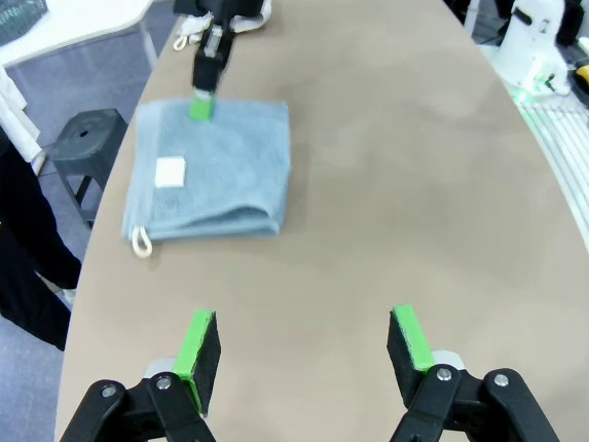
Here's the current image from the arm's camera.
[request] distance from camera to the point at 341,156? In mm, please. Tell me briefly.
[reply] The camera sees the point at 341,156 at a depth of 447 mm.
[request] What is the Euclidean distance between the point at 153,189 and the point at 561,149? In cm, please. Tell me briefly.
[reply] The distance separating the point at 153,189 and the point at 561,149 is roughly 76.3 cm.
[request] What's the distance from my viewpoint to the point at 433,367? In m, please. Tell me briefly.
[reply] The estimated depth of the point at 433,367 from the camera is 0.096 m.
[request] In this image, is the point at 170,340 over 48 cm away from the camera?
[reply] no
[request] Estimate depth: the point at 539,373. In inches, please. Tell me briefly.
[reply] The estimated depth of the point at 539,373 from the camera is 11.2 in.
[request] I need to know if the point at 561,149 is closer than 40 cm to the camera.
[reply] no
